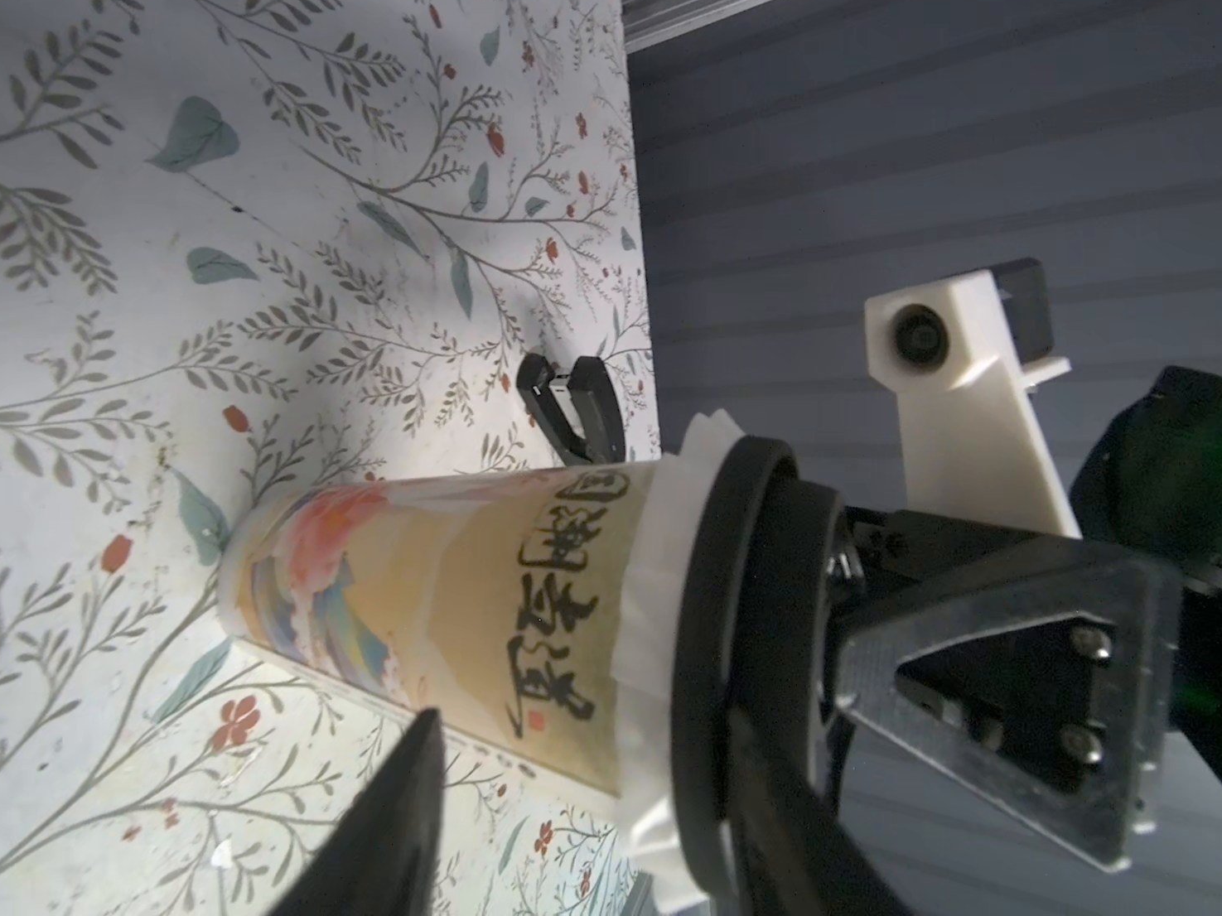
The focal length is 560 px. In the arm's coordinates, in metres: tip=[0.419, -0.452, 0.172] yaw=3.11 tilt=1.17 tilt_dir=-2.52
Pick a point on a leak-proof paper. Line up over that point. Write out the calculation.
Leak-proof paper: at (652, 610)
Where the gripper would land: (577, 734)
Error right in the picture ≈ 0.004 m
Error up in the picture ≈ 0.019 m
Picture right, in the arm's axes = (cos(yaw), sin(yaw)) = (cos(3.11), sin(3.11)) = (-1.000, 0.032)
Picture up, in the arm's axes = (-sin(yaw), cos(yaw)) = (-0.032, -1.000)
Move = error right × picture right + error up × picture up = 0.004 × (-1.000, 0.032) + 0.019 × (-0.032, -1.000) = (-0.005, -0.019) m
Goal = tip + move = (0.419, -0.452) + (-0.005, -0.019) = (0.414, -0.471) m
Length of the move = √((-0.005)² + (-0.019)²) = 0.01965 m
Lined up before moving (within 0.02 m)? 0.01965 < 0.02, so yes
